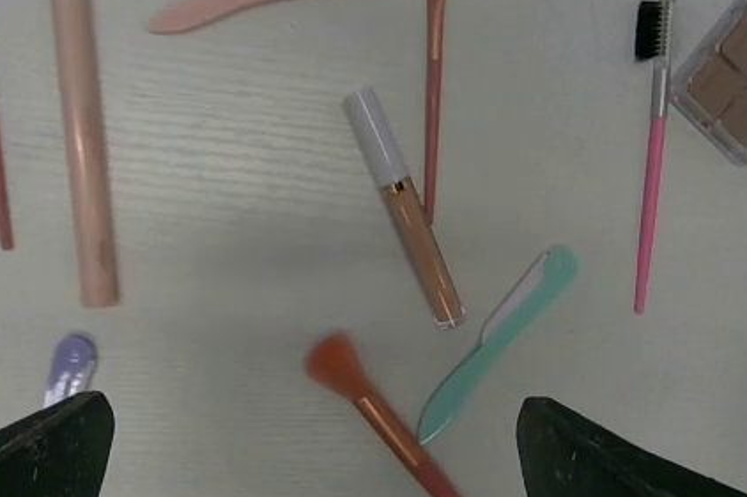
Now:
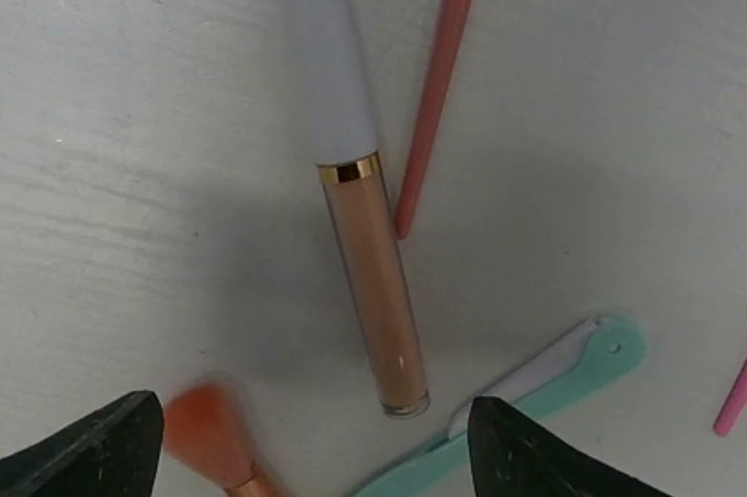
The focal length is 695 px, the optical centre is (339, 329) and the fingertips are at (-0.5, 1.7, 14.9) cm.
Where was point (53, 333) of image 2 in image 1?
[240, 323]
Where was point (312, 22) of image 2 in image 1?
[363, 120]
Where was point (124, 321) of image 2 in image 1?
[282, 305]
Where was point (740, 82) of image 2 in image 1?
[580, 112]
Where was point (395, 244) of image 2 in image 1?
[428, 227]
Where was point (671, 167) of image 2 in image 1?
[561, 160]
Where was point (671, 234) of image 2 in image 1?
[572, 196]
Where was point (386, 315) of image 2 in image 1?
[431, 265]
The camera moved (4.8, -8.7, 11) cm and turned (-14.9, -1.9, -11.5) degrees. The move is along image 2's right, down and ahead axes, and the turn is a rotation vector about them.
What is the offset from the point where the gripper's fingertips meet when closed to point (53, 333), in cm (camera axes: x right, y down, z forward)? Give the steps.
In image 1: (240, 323)
Lens distortion: small
Without the rotation = (240, 323) rotated by (14.9, 1.9, 11.5) degrees = (282, 121)
Shift in x = 282 - 53 = 229 px
Pixels from centre = 282 - 339 = -57 px
Depth = (focal length × move right - pixels from centre × move ahead) / shift = (695 × 4.8 - (-57) × 11) / 229 = (3336 - (-627)) / 229 = 3963 / 229 = 17.3 cm
Right of the camera = (x - centre x) × depth / focal length = (53 - 339) × 17.3 / 695 = -7.1 cm
Down from the camera = (y - centre y) × depth / focal length = (333 - 329) × 17.3 / 695 = 0.1 cm
Offset = (right, down, depth) - fingertips = (-7.1, 0.1, 17.3) - (-0.5, 1.7, 14.9) = (-6.6, -1.6, 2.4) cm
Between the fingers? no
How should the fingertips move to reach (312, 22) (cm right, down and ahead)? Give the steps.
In image 1: (363, 120)
Lens distortion: small
Without the rotation = (363, 120) rotated by (14.9, 1.9, 11.5) degrees = (457, -86)
Shift in x = 457 - 312 = 145 px
Pixels from centre = 457 - 339 = 118 px
Depth = (focal length × move right - pixels from centre × move ahead) / shift = (695 × 4.8 - 118 × 11) / 145 = (3336 - 1298) / 145 = 2038 / 145 = 14.1 cm
Right of the camera = (x - centre x) × depth / focal length = (312 - 339) × 14.1 / 695 = -0.5 cm
Down from the camera = (y - centre y) × depth / focal length = (22 - 329) × 14.1 / 695 = -6.2 cm
Offset = (right, down, depth) - fingertips = (-0.5, -6.2, 14.1) - (-0.5, 1.7, 14.9) = (0.0, -7.9, -0.8) cm
Between the fingers? no
